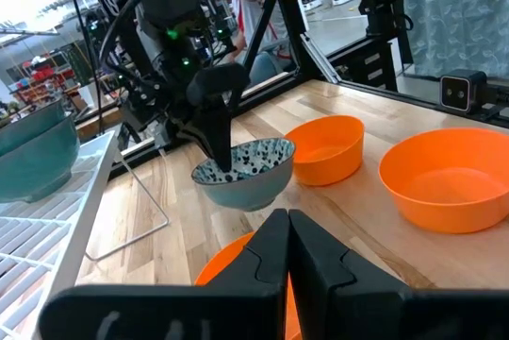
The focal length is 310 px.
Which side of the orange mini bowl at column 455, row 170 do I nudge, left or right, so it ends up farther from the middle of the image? left
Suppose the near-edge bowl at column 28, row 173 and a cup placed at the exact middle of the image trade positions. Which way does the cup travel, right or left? left
